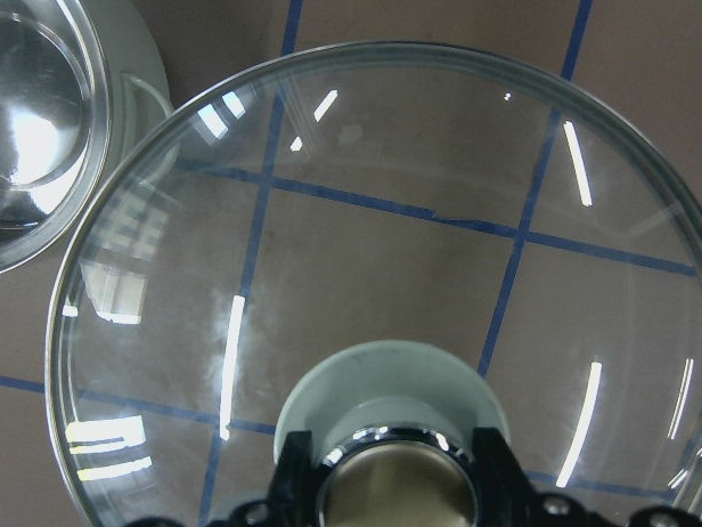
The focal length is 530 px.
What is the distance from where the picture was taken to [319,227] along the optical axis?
44.8 centimetres

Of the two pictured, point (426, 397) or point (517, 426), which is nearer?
point (426, 397)

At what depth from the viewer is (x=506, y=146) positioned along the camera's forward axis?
34.7cm

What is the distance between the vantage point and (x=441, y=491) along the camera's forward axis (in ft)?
0.42

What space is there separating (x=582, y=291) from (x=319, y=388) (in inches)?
15.58

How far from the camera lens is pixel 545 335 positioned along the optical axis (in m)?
0.49

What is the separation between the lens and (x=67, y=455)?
7.74 inches

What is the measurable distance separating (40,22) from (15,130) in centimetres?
8.4

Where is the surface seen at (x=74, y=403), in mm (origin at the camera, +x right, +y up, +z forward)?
(-108, -54, 206)

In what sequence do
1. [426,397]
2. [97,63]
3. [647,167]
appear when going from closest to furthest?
[426,397]
[647,167]
[97,63]

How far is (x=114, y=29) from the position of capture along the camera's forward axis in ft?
1.13

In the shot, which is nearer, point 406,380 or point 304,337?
point 406,380

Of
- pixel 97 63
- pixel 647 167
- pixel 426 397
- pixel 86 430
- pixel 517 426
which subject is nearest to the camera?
pixel 426 397

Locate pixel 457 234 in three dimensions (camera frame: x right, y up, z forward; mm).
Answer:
(96, 26, 474)

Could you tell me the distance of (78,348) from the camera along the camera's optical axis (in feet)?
0.68

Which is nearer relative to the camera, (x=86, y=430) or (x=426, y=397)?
(x=426, y=397)

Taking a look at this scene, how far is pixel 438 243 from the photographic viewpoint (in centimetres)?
47.4

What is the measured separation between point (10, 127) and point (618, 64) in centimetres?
50.1

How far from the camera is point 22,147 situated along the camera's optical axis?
413 millimetres

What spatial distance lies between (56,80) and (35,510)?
0.42 m

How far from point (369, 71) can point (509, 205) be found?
0.973 ft

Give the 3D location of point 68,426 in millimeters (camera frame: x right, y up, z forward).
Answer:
(-107, -62, 201)

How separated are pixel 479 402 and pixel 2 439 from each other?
1.756 feet
